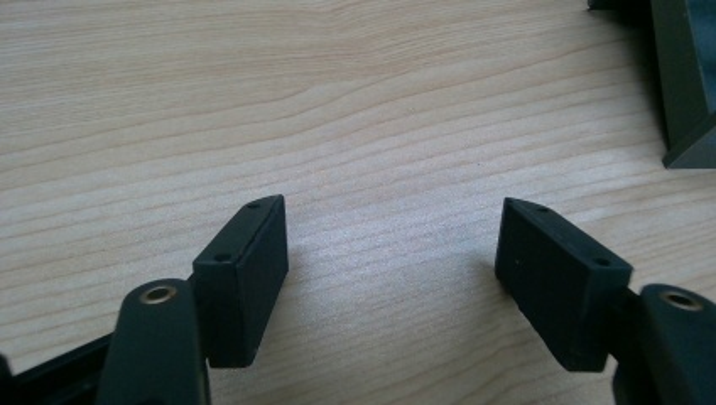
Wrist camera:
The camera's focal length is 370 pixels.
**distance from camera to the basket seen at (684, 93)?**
12.2 cm

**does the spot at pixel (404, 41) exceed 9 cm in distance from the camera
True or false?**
True

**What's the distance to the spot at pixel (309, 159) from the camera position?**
12.7 cm

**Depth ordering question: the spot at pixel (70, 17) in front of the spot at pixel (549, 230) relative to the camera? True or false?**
False

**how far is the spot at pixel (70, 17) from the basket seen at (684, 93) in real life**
24.8 cm

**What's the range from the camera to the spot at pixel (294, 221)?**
11.5 cm

